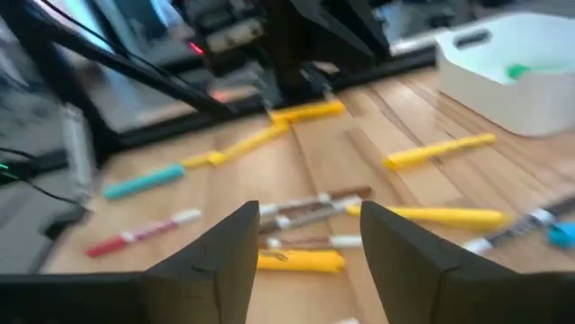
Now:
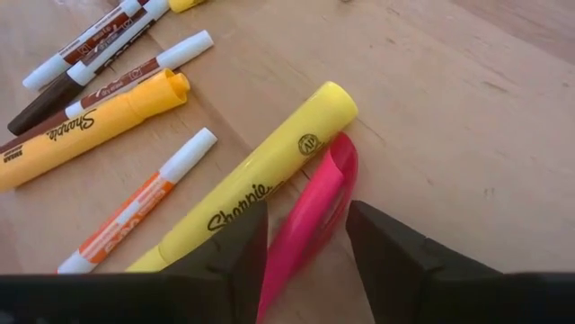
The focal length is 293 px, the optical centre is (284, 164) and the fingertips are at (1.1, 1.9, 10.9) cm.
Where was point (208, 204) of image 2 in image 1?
out of view
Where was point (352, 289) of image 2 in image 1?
out of view
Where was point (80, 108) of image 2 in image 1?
[279, 245]
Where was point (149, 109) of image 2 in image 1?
[317, 266]
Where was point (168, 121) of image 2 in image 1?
[323, 278]
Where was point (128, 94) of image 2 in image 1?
[310, 253]
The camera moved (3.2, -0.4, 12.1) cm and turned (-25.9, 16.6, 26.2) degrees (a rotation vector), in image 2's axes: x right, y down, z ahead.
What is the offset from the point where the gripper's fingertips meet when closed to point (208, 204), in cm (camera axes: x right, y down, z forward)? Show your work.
In image 1: out of view, so can't triangulate
Estimated depth ≈ 11.3 cm
Right of the camera = (x - centre x) · depth / focal length = (208 - 284) · 11.3 / 293 = -2.9 cm
Down from the camera = (y - centre y) · depth / focal length = (204 - 164) · 11.3 / 293 = 1.5 cm
Offset = (right, down, depth) - fingertips = (-2.9, 1.5, 11.3) - (1.1, 1.9, 10.9) = (-4.0, -0.4, 0.4) cm
Between the fingers? maybe
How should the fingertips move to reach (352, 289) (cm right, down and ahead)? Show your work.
In image 1: out of view, so can't triangulate
Estimated depth ≈ 10.4 cm
Right of the camera = (x - centre x) · depth / focal length = (352 - 284) · 10.4 / 293 = 2.4 cm
Down from the camera = (y - centre y) · depth / focal length = (289 - 164) · 10.4 / 293 = 4.4 cm
Offset = (right, down, depth) - fingertips = (2.4, 4.4, 10.4) - (1.1, 1.9, 10.9) = (1.3, 2.5, -0.5) cm
Between the fingers? no
